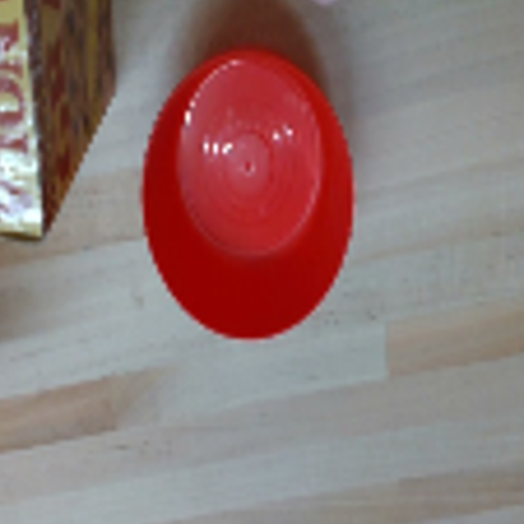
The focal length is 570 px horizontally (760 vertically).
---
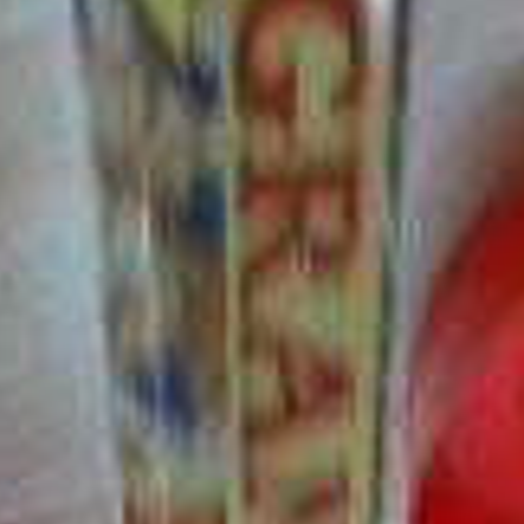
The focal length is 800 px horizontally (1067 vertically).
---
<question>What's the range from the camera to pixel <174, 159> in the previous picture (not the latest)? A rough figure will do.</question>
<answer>35 cm or so.</answer>
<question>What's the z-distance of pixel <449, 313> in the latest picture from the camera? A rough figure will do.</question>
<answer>Approximately 22 cm.</answer>
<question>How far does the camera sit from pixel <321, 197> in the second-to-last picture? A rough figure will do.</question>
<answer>I'd say 35 cm.</answer>
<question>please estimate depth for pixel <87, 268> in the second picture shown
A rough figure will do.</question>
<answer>It's roughly 22 cm from the lens.</answer>
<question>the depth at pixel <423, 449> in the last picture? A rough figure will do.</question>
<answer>It's roughly 21 cm from the lens.</answer>
